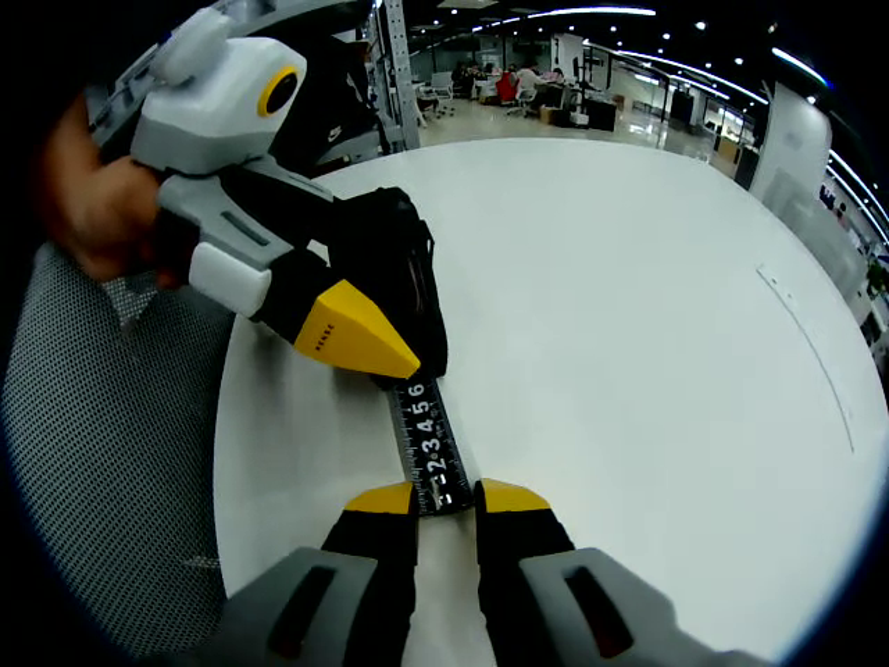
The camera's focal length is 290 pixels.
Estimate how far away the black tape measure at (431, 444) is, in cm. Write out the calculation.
Actual size ~ 2.4 cm
Opposite edges: (402, 454), (454, 437)
Size in pixels = sqrt((454 - 402)**2 + (454 - 437)**2) = 55 px
Depth = focal length * actual size / size in pixels = 290 * 2.4 / 55 = 12.7 cm
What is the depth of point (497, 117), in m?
3.330
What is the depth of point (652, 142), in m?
2.899
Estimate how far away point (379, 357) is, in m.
0.109
